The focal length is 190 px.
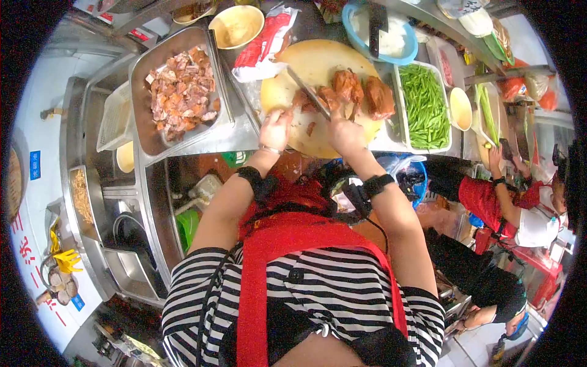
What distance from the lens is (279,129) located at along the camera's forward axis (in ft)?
1.379

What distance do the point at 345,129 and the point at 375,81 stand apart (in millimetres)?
211

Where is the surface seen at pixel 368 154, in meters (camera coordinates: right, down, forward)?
(0.150, -0.066, 0.360)

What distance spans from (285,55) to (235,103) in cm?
20.2

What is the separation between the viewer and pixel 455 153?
0.561 m

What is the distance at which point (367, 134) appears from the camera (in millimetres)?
542

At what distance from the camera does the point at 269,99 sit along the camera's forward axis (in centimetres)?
46.1

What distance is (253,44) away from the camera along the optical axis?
39.0cm

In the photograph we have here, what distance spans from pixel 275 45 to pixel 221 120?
9.47 inches

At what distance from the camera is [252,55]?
0.404m

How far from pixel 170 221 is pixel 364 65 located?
974 mm

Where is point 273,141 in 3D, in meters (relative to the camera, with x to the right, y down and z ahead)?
(-0.049, -0.105, 0.426)

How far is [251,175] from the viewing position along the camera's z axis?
384mm

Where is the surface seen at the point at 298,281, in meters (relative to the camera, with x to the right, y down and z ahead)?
(0.004, 0.105, 0.189)

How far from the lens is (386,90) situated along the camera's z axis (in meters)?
0.426

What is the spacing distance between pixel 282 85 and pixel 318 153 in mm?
213

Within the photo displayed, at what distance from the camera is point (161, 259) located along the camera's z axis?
52.1 cm
